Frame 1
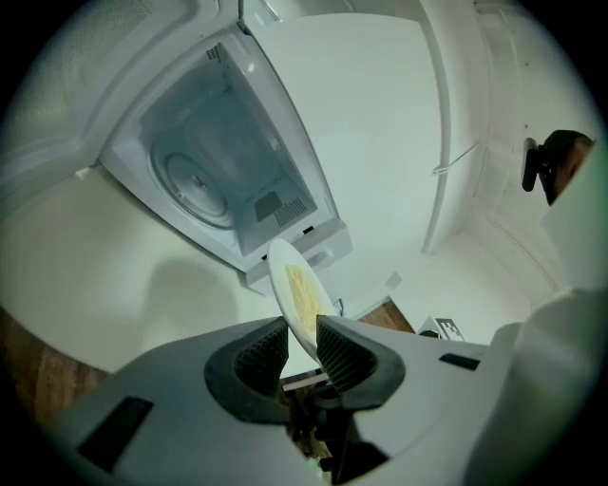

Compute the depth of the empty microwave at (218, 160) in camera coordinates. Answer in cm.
Roughly 34.1 centimetres.

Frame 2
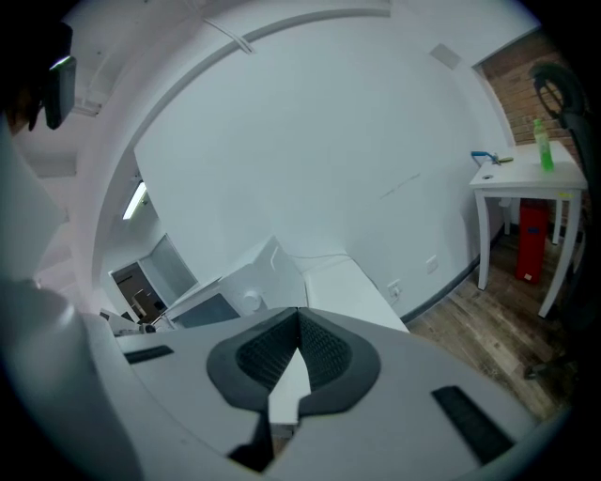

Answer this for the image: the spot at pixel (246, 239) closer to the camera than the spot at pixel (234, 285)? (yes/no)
no

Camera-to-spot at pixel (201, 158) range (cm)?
About 60.5 centimetres from the camera.

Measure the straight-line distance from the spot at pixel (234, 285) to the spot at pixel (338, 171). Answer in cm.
Roughly 61.7 centimetres.

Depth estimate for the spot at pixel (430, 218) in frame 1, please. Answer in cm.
I'd estimate 123.1 centimetres.

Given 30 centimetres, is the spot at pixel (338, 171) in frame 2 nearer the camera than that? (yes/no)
no

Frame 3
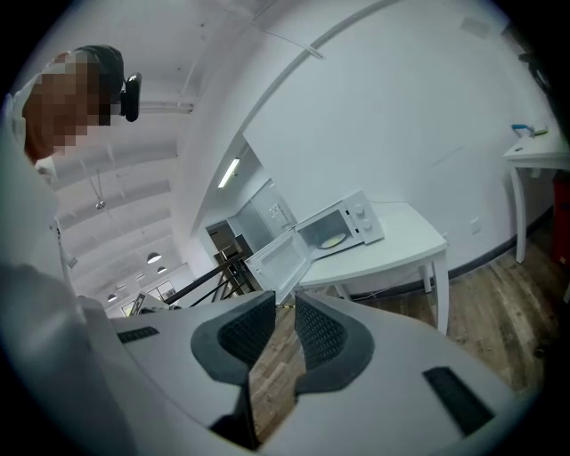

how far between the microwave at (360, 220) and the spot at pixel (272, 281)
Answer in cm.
Somewhere around 50.0 centimetres.

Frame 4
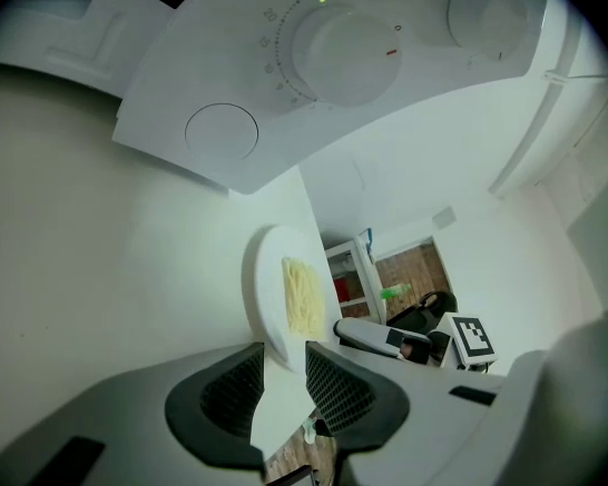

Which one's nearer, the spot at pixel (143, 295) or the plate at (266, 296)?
Going with the spot at pixel (143, 295).

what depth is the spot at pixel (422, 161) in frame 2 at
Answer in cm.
Its depth is about 55.8 centimetres.

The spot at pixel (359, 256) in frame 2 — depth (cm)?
That's 70.4 centimetres.

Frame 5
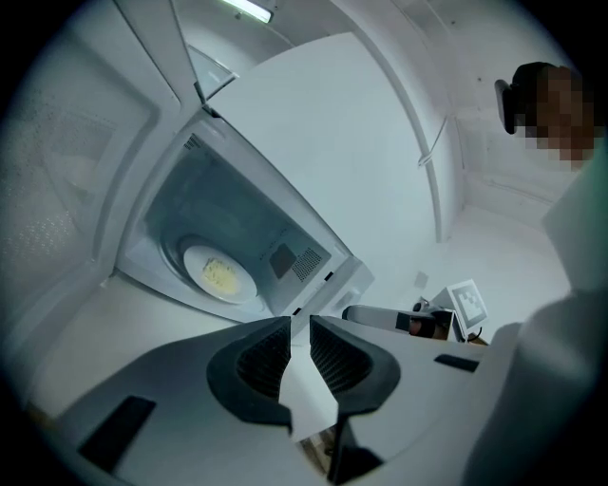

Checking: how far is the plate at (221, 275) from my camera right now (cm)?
25.4 centimetres.

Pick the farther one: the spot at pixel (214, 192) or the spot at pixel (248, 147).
The spot at pixel (214, 192) is deeper.

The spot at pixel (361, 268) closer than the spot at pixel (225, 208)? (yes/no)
yes

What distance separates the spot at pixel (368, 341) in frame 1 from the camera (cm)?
Roughly 6.7 centimetres from the viewpoint.

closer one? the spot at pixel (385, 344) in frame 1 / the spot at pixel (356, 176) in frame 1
The spot at pixel (385, 344) in frame 1, by the look of it.

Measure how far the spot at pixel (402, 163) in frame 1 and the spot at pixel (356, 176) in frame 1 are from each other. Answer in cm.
Just about 35.7 centimetres.

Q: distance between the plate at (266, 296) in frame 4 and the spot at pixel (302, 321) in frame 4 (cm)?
~5.3 centimetres

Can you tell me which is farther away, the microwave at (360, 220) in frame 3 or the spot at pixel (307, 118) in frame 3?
My answer is the spot at pixel (307, 118) in frame 3.

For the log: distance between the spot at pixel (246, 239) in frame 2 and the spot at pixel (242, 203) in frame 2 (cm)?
Around 18.1 centimetres.

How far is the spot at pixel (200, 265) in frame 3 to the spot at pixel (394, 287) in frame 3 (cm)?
Best guess: 584.5 centimetres.

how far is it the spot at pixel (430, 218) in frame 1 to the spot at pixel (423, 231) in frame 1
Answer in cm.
~16.2 centimetres

